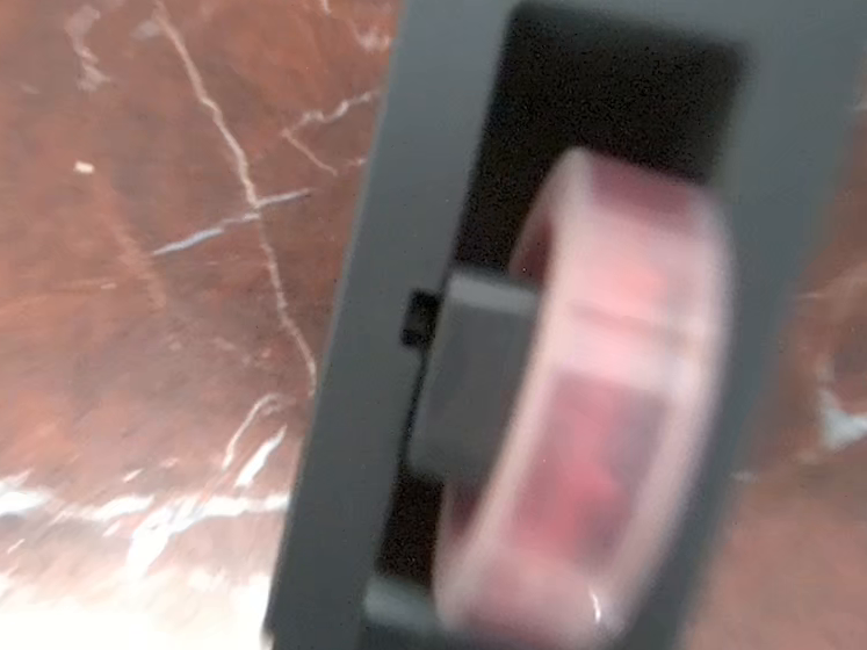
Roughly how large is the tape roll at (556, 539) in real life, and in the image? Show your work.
True size ≈ 4.4 cm
Edge pixels: (525, 649), (657, 174)
Size in pixels = √((657 - 525)² + (649 - 174)²) = 493 px
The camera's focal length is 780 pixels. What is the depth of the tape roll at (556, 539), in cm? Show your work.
Distance = focal length × true size / size in pixels = 780 × 4.4 / 493 = 7.0 cm
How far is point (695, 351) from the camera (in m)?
0.07
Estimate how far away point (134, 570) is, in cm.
14.8
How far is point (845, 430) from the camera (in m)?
0.13
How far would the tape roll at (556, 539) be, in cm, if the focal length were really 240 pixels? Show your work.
Distance = focal length × true size / size in pixels = 240 × 4.4 / 493 = 2.1 cm
